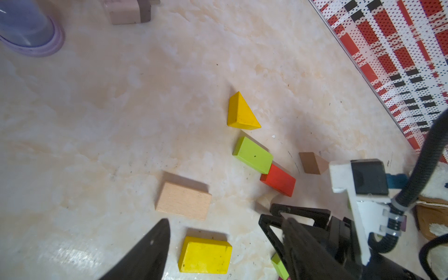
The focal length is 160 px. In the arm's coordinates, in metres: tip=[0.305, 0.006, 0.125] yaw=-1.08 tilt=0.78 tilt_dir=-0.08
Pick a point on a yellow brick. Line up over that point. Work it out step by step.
Yellow brick: at (206, 255)
Where the gripper would land: (186, 198)
Error right in the image ≈ 0.026 m
Error up in the image ≈ -0.062 m
Image right, in the arm's axes = (cos(yaw), sin(yaw)) = (cos(-1.08), sin(-1.08)) = (0.471, -0.882)
Image up, in the arm's axes = (-sin(yaw), cos(yaw)) = (0.882, 0.471)
Move = error right * image right + error up * image up = 0.026 * (0.471, -0.882) + (-0.062) * (0.882, 0.471) = (-0.042, -0.052) m
Target = tip + move = (0.305, 0.006) + (-0.042, -0.052) = (0.263, -0.046) m
Distance to move = sqrt((-0.042)^2 + (-0.052)^2) = 0.067 m
Already lined up (within 0.02 m)? 0.067 >= 0.02, so no
